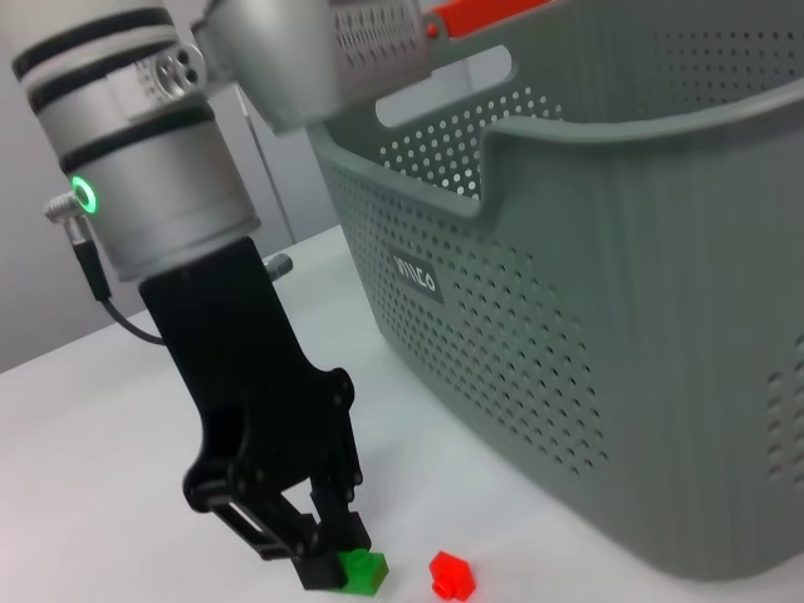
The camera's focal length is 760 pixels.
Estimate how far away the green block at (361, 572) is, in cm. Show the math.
Actual span ~ 1.9 cm
Edges: (344, 571), (386, 574)
Apparent span = sqrt((386 - 344)**2 + (574 - 571)**2) = 42 px
Distance = focal length * actual span / apparent span = 760 * 1.9 / 42 = 34.4 cm
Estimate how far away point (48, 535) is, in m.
0.453
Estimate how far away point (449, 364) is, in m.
0.397
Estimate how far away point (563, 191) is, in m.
0.234
